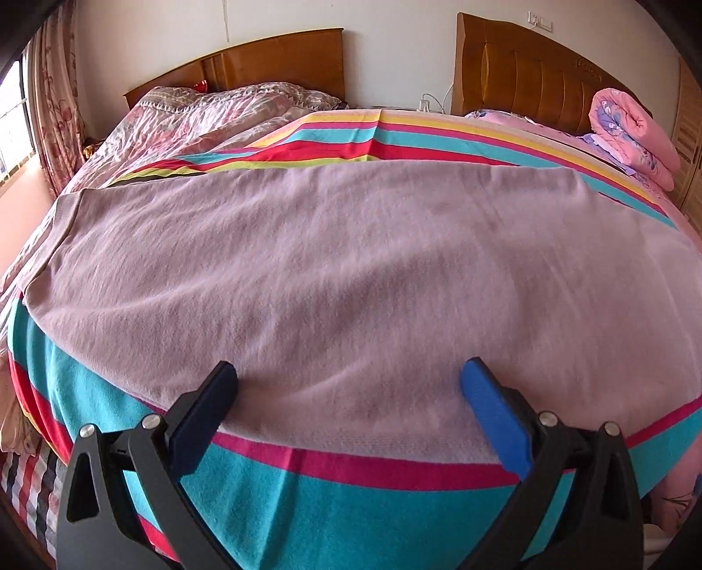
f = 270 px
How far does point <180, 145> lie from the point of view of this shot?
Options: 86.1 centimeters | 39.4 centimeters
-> 86.1 centimeters
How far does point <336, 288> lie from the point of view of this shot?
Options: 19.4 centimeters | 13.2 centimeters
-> 13.2 centimeters
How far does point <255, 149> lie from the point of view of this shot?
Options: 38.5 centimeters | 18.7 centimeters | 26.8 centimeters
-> 38.5 centimeters
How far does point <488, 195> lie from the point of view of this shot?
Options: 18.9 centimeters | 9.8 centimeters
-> 18.9 centimeters
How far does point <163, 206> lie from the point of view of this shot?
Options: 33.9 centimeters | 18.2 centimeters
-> 18.2 centimeters
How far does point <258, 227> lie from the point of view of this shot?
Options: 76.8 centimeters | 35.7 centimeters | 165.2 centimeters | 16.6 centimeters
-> 16.6 centimeters
